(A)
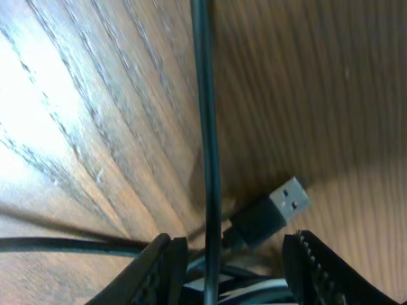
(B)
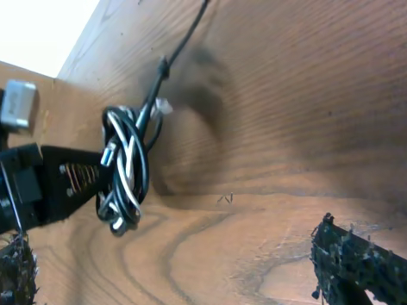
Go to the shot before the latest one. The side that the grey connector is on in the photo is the right.
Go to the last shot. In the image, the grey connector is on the left.
